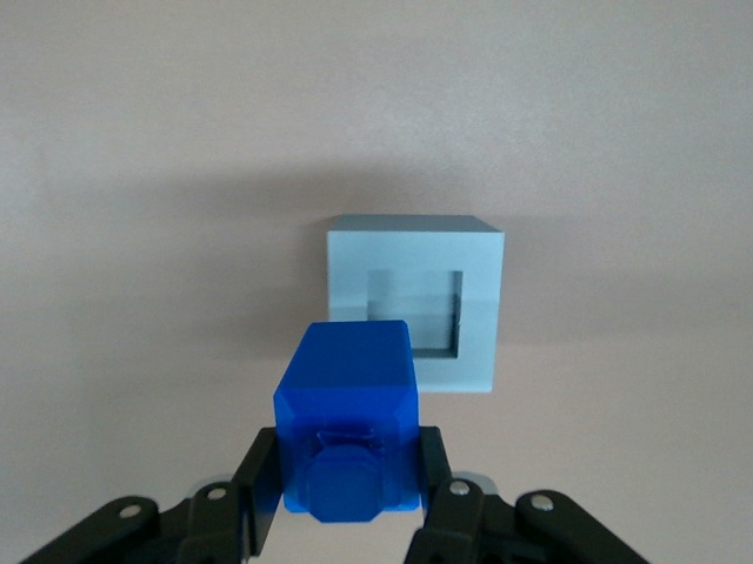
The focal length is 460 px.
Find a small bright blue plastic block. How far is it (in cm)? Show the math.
Pixel: (347, 414)
Edge pixels: (276, 425), (418, 418)
Size in the image = sqrt((418 - 276)^2 + (425 - 418)^2) = 142 px
Actual size ≈ 4.4 cm
Depth = focal length * actual size / size in the image = 460 * 4.4 / 142 = 14.3 cm
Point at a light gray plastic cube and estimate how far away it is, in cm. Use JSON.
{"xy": [414, 301], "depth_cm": 24.8}
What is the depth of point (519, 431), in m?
0.342
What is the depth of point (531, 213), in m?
0.305
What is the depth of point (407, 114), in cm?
29.0
